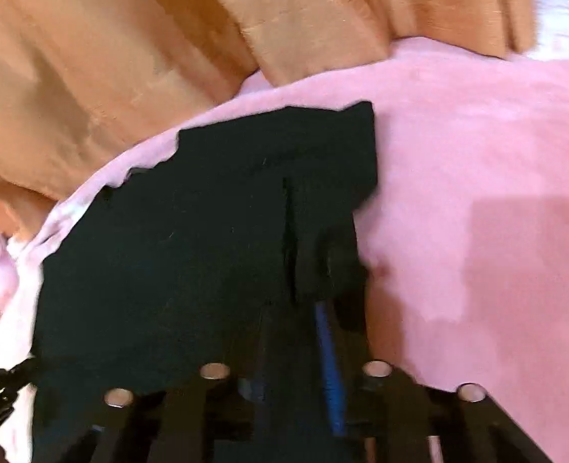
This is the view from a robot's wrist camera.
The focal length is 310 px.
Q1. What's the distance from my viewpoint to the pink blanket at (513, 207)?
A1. I'd estimate 14.1cm.

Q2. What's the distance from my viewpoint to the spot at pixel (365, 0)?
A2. I'd estimate 18.7cm.

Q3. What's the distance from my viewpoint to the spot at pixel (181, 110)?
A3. I'd estimate 30.2cm.

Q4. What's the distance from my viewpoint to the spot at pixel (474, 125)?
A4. I'd estimate 17.3cm.

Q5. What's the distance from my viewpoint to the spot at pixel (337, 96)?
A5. I'd estimate 23.8cm.

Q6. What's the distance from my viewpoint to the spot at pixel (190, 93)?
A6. I'd estimate 28.6cm.

